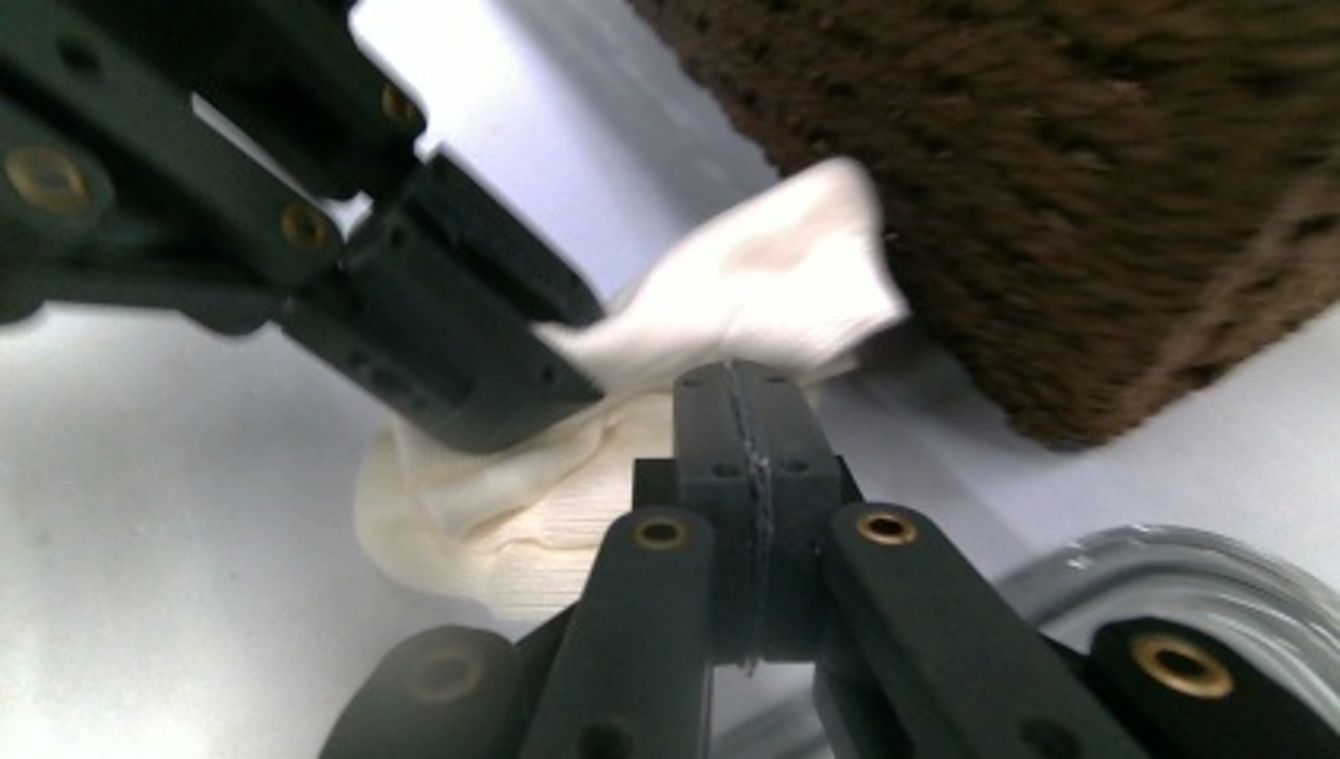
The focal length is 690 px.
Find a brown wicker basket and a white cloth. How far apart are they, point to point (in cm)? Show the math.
Brown wicker basket: pixel (1091, 137), depth ≈ 8.6 cm
White cloth: pixel (769, 292), depth ≈ 9.0 cm
Difference in the image plane ≈ 4.5 cm
Depth difference = 9.0 - 8.6 = 0.4 cm
Straight-line distance = √(difference in the image plane² + depth difference²) = √(4.5² + 0.4²) = 4.5 cm
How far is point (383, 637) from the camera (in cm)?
12.4
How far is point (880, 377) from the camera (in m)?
0.14
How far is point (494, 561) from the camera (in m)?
0.10
